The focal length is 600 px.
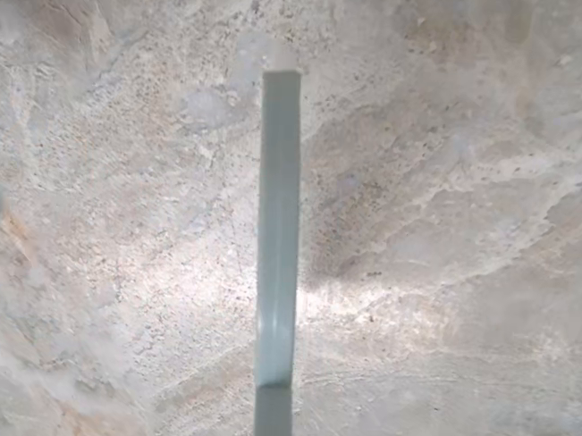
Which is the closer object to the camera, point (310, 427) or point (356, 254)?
point (356, 254)

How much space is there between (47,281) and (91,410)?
67mm

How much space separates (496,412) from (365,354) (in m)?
0.06

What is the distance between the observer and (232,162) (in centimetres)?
24.1

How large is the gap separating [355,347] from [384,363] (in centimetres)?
1.4

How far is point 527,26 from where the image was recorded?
20.7 cm

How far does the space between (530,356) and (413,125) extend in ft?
0.30

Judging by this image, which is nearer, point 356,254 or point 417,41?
point 417,41

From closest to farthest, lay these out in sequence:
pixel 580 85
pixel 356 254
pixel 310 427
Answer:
1. pixel 580 85
2. pixel 356 254
3. pixel 310 427

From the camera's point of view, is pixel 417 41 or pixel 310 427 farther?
pixel 310 427

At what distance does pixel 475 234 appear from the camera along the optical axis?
0.738 feet

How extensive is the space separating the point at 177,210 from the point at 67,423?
0.436 ft

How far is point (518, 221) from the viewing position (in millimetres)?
220

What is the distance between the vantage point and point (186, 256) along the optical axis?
10.10 inches

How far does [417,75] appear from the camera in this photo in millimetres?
217

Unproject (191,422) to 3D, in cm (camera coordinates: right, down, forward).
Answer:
(-4.9, 9.4, 27.8)

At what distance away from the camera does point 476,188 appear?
221 millimetres

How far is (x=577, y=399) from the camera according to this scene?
229mm

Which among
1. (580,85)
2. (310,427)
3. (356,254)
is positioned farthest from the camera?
(310,427)

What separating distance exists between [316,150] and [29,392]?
0.19 meters

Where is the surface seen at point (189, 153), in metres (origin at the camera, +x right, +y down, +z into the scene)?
(-0.041, -0.021, 0.245)

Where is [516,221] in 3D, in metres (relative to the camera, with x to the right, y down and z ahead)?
(0.078, 0.004, 0.220)

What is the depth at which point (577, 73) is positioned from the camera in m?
0.21
